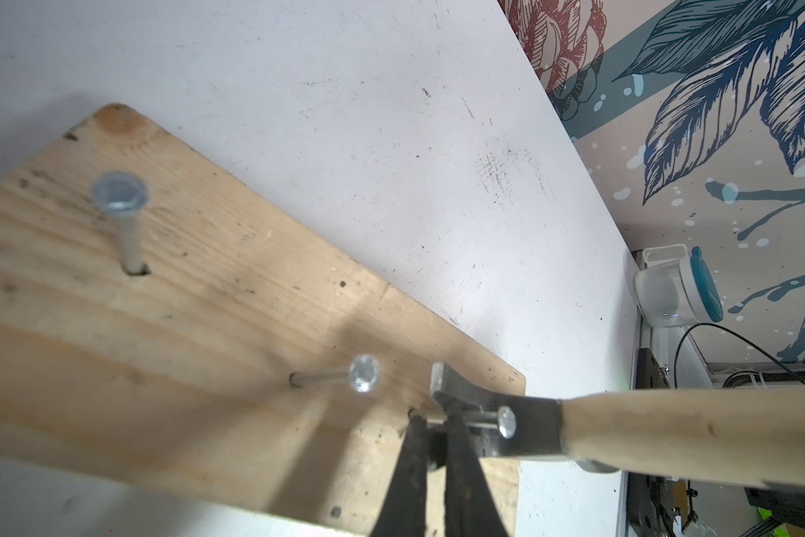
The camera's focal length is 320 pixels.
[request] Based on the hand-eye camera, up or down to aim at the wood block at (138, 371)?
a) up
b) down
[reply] a
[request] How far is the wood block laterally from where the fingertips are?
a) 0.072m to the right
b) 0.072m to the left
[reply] b
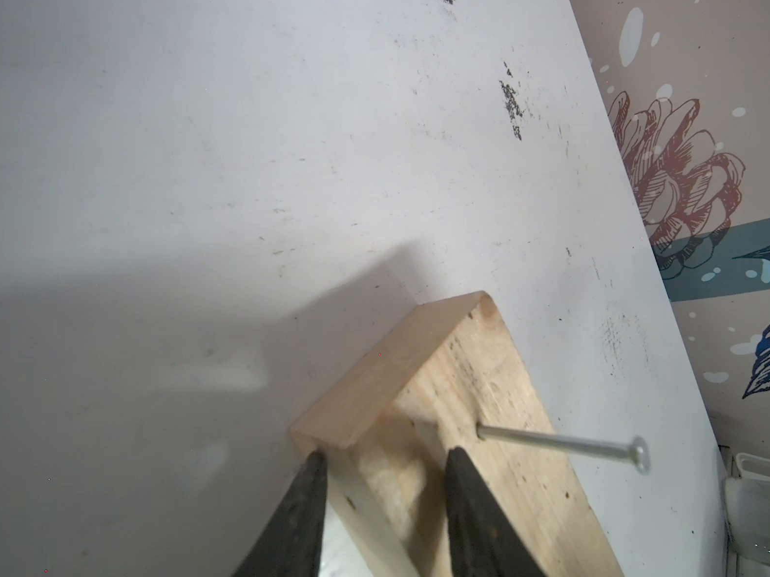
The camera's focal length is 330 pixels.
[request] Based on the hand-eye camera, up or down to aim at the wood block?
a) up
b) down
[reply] a
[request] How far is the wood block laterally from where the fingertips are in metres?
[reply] 0.018m to the right
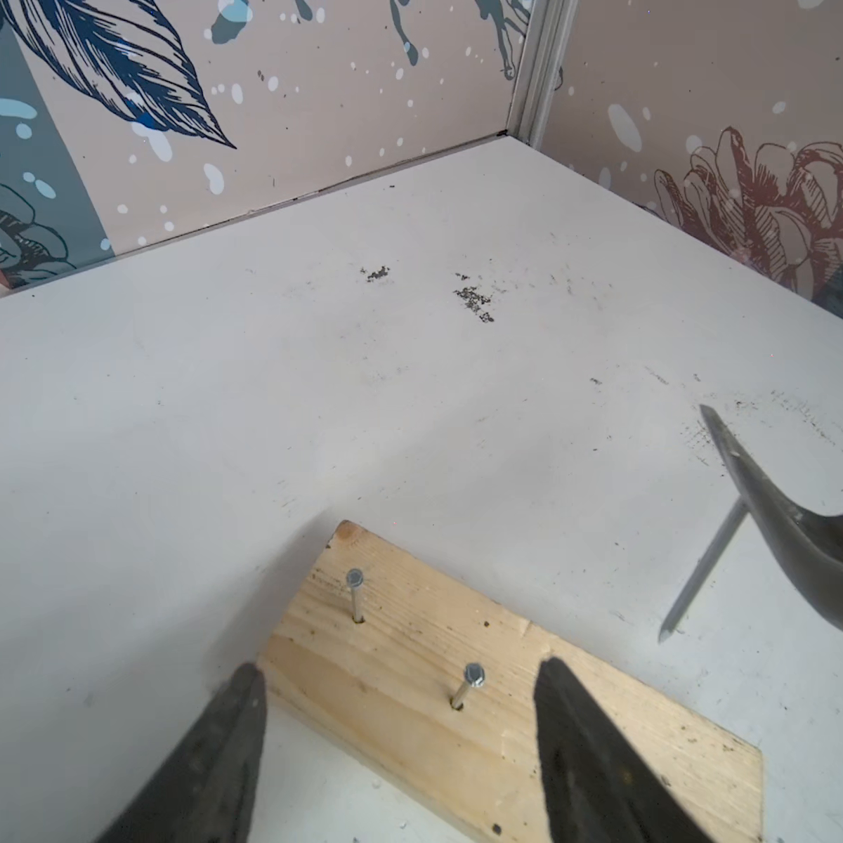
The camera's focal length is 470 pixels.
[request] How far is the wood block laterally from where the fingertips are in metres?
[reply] 0.013m to the left
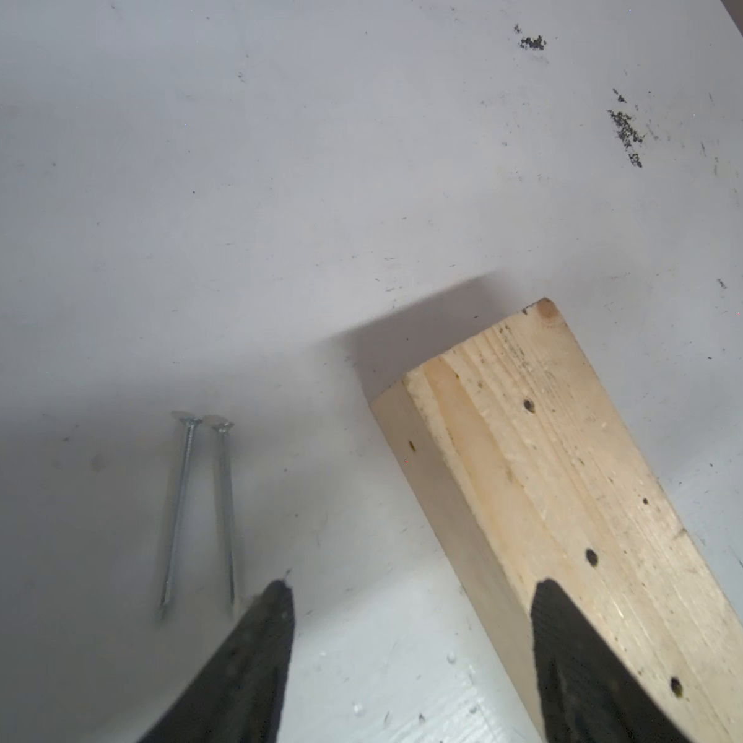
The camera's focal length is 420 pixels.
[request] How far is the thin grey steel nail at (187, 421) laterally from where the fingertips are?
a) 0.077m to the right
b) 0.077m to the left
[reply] b
